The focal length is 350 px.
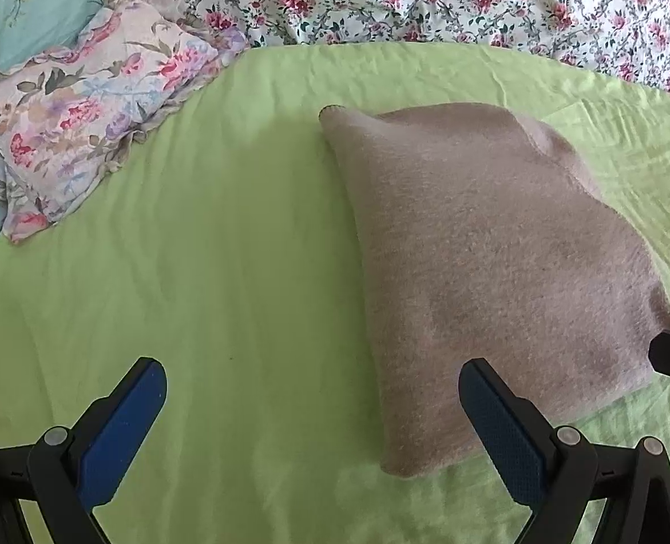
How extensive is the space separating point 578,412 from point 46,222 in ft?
1.735

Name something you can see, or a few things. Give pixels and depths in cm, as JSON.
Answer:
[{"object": "small floral pillow", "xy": [91, 115], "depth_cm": 32.5}]

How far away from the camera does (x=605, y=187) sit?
0.303 meters

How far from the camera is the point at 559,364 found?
6.48 inches

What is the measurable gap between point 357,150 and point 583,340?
207mm

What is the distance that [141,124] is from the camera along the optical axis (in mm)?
389

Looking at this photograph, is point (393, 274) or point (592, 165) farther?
point (592, 165)

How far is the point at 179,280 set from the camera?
0.862ft

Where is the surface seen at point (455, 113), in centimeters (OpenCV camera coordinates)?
(11.6, -14.9, 29.8)

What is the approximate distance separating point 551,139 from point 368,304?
25.0cm

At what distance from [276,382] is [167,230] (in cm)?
18.2

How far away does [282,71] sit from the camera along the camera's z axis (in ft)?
1.398

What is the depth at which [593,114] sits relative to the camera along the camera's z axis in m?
0.366

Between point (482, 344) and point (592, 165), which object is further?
point (592, 165)

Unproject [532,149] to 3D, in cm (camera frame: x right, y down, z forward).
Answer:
(17.1, -10.2, 25.5)

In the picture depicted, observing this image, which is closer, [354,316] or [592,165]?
[354,316]

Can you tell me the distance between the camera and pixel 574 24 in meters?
0.363

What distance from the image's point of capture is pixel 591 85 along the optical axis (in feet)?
1.306
